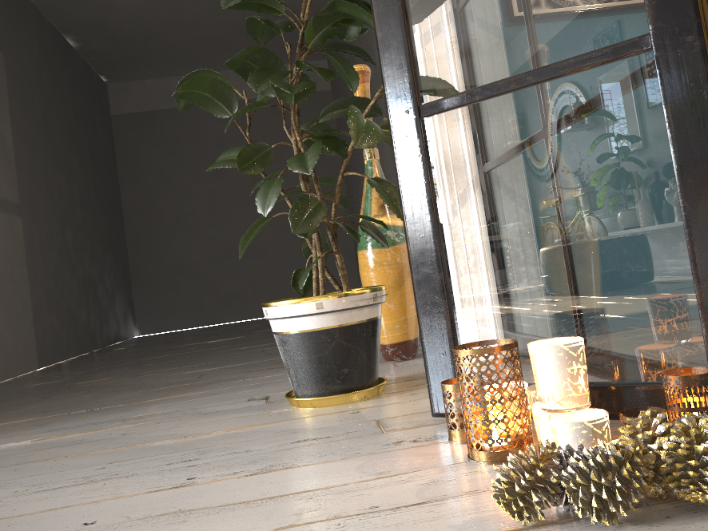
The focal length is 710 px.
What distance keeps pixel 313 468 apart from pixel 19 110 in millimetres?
4865

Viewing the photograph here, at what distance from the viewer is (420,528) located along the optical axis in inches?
36.5

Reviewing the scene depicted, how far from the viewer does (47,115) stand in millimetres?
5887

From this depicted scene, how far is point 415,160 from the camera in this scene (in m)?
1.50

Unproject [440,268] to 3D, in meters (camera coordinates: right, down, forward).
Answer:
(0.18, 0.01, 1.48)

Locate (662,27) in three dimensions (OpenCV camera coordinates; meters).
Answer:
(0.52, -0.40, 1.17)

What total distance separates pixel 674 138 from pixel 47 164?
551 cm

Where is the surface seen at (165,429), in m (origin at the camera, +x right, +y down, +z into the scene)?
(-0.50, 0.43, 1.90)

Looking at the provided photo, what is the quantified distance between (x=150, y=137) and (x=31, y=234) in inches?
134

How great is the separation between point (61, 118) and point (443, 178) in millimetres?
5665

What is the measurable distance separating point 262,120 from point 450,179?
7.28 metres

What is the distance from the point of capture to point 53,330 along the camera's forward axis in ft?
17.7

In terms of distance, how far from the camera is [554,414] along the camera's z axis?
1023mm

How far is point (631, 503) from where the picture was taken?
83 centimetres

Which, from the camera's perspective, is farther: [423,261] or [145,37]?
[145,37]

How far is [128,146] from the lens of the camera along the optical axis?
8.30 meters

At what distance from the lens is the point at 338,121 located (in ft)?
26.9

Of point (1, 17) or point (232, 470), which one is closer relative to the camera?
point (232, 470)

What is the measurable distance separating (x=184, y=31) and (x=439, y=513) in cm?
683

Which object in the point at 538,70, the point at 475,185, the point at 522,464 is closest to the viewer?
the point at 522,464

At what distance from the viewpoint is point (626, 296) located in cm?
126

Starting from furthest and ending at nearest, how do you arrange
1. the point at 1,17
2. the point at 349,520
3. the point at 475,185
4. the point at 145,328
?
the point at 145,328 → the point at 1,17 → the point at 475,185 → the point at 349,520

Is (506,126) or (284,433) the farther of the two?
(284,433)
